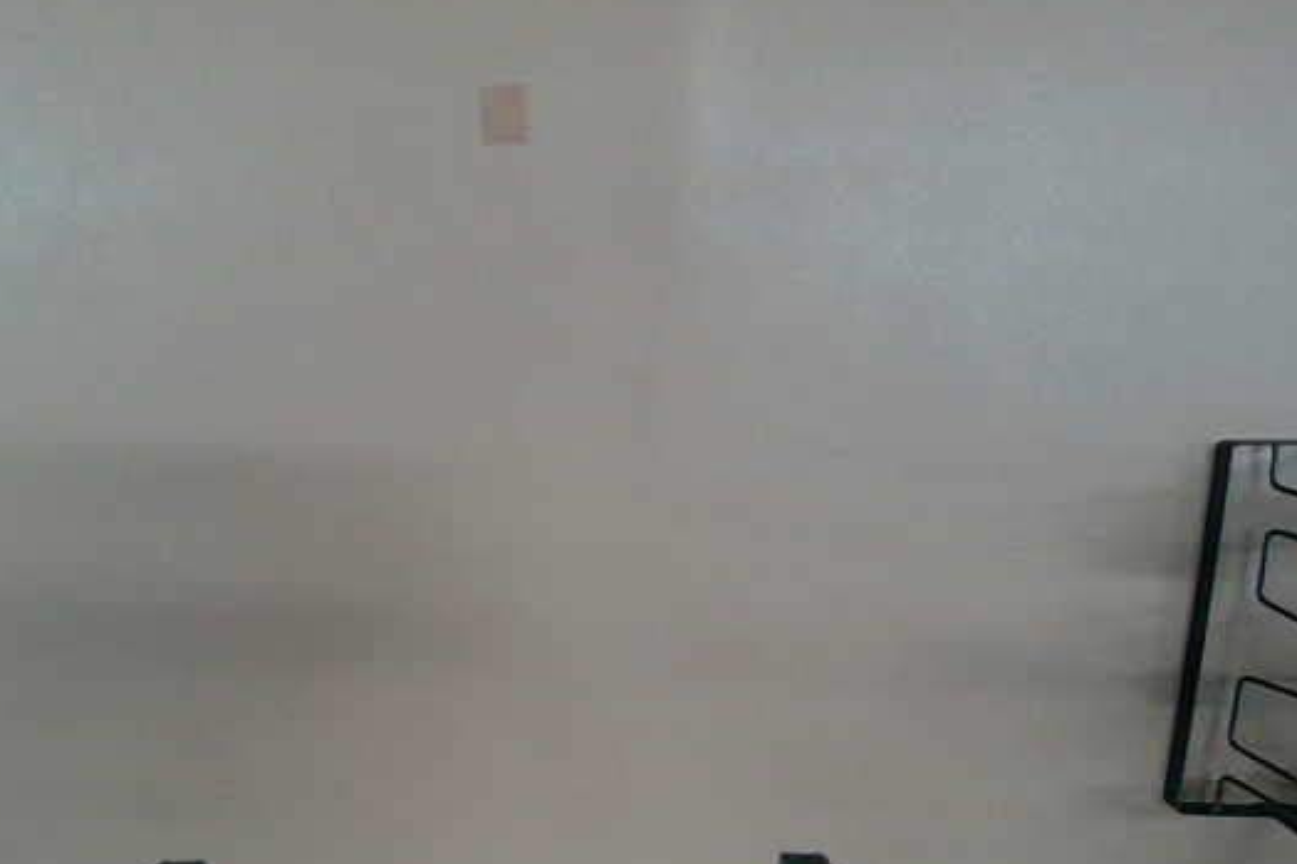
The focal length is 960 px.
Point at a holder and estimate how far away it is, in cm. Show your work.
Position in the image: (1194, 652)
Edge pixels: (1252, 439), (1252, 815)
Size in the image = 815 - 439 = 376 px
Physical size: about 23.0 cm
Depth = focal length * physical size / size in the image = 960 * 23.0 / 376 = 58.7 cm
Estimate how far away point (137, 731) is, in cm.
58.2
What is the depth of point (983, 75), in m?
0.502
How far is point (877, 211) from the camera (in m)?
0.517
